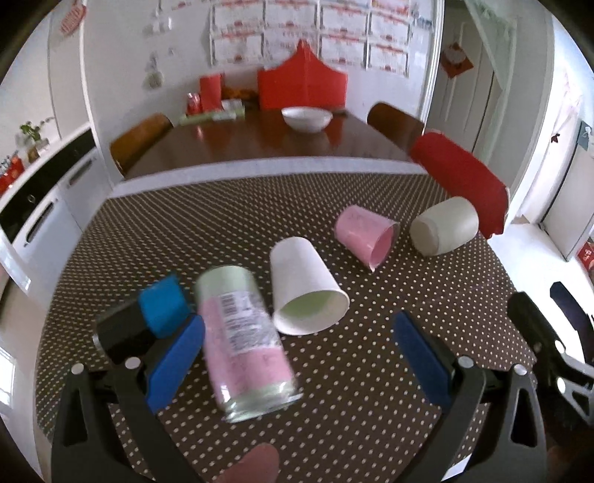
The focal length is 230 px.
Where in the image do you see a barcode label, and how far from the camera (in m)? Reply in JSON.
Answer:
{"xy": [245, 346], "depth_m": 0.156}

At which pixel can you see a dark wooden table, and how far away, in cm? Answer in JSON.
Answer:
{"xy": [260, 145], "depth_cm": 58.5}

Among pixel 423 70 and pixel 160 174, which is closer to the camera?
pixel 160 174

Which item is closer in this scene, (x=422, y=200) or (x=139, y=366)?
(x=139, y=366)

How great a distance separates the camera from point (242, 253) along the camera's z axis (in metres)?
0.306

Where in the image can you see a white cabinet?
(45, 208)

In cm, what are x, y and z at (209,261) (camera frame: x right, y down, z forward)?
(-12.1, 1.7, 29.5)

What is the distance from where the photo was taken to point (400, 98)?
1087mm

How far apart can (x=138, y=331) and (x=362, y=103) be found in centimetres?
142.5

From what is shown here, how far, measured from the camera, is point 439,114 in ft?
5.611

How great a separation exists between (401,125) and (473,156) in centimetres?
41.1

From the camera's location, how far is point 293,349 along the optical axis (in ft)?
0.719

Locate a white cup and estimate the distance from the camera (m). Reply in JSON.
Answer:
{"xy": [304, 286], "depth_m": 0.194}

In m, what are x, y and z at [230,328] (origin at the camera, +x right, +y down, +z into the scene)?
(-0.053, 0.062, 0.164)

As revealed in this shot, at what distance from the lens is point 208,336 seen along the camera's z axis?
6.57 inches

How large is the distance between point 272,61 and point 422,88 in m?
0.935

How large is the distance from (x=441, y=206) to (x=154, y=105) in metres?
1.400

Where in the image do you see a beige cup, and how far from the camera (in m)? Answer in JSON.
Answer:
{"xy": [444, 229], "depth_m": 0.270}

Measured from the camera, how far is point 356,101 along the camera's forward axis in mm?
1098

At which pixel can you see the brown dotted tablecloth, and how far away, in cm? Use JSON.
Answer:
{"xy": [356, 372], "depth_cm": 20.3}

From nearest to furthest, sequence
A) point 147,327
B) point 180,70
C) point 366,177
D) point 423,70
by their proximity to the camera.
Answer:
point 147,327 < point 366,177 < point 180,70 < point 423,70

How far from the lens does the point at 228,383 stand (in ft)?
0.456

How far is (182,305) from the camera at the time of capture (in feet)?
0.599
